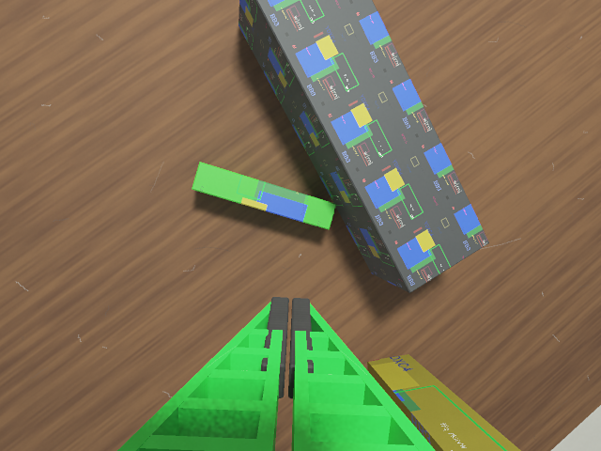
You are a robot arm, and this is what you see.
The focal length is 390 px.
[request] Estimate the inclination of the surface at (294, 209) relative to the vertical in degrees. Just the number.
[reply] 90
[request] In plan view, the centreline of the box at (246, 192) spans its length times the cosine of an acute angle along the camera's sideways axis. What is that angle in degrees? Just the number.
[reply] 17
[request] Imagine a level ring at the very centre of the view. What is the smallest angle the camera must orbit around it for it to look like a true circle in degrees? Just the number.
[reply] 11
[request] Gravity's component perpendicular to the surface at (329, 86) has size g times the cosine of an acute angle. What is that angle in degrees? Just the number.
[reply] 0
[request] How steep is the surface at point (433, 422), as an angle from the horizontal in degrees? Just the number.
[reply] 90
